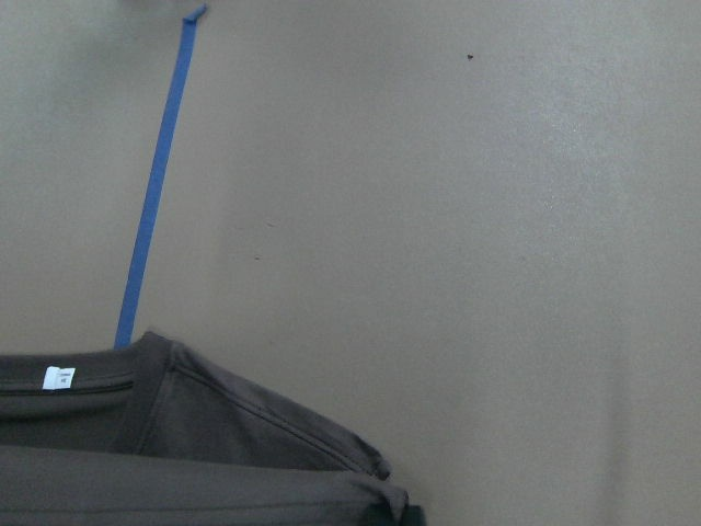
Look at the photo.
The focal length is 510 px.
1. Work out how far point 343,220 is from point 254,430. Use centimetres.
Approximately 12.7 cm
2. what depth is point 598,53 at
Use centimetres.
Approximately 29.7 cm
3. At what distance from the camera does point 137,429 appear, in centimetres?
Approximately 28.6 cm
